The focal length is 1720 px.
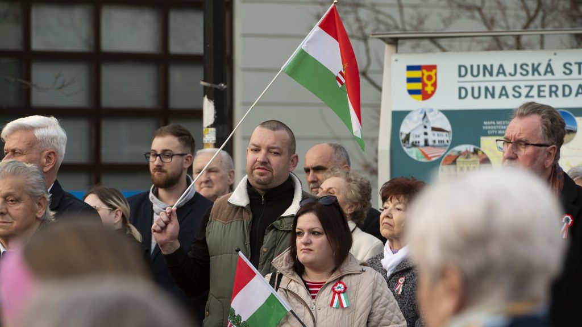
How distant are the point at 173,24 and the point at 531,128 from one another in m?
16.4

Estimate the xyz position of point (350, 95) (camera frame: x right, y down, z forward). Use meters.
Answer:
(0.44, -0.49, 12.55)

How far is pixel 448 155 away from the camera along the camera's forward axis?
50.9 ft

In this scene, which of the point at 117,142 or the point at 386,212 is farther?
the point at 117,142

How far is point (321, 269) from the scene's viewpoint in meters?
9.66

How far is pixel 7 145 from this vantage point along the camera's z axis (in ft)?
35.6

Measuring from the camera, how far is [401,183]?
441 inches

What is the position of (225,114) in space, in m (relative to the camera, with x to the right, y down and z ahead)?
(-0.58, -0.43, 15.09)

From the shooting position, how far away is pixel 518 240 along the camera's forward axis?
150 inches

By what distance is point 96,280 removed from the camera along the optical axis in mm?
3217

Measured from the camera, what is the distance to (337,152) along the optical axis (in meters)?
15.4

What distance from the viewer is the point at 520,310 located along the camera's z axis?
3.79 metres

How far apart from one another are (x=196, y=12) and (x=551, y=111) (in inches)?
640

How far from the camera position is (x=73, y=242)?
135 inches

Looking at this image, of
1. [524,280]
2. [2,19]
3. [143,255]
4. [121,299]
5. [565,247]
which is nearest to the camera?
[121,299]

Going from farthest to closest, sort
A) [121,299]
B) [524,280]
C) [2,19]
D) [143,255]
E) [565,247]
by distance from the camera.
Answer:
1. [2,19]
2. [143,255]
3. [565,247]
4. [524,280]
5. [121,299]

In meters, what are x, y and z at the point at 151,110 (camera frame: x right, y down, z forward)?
(-2.01, -0.76, 24.78)

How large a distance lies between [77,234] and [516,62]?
486 inches

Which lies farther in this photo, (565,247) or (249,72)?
(249,72)

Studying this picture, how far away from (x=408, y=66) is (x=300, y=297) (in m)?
6.57

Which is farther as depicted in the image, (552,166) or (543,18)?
(543,18)

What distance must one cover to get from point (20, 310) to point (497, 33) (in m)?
13.2

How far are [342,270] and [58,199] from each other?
6.10ft
